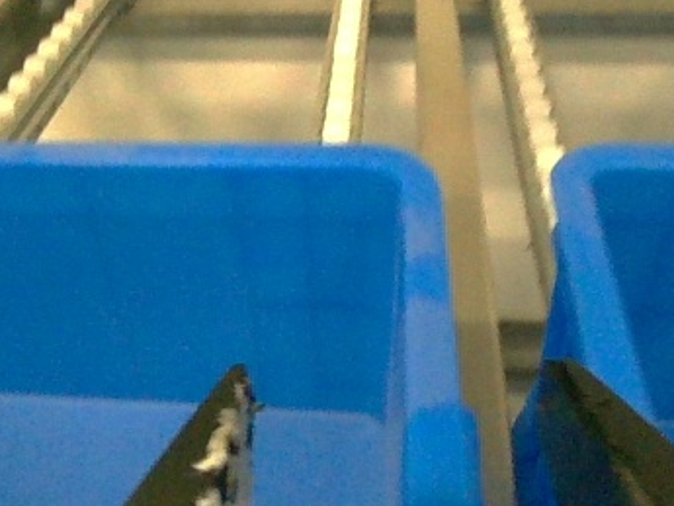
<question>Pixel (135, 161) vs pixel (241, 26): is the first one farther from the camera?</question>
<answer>no</answer>
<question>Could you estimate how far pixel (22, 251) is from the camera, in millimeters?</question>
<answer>342</answer>
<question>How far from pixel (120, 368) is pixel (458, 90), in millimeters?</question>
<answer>377</answer>
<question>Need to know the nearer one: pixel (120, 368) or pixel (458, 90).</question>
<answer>pixel (120, 368)</answer>
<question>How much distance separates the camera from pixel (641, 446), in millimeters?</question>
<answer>82</answer>
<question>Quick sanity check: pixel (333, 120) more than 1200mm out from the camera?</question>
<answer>no</answer>
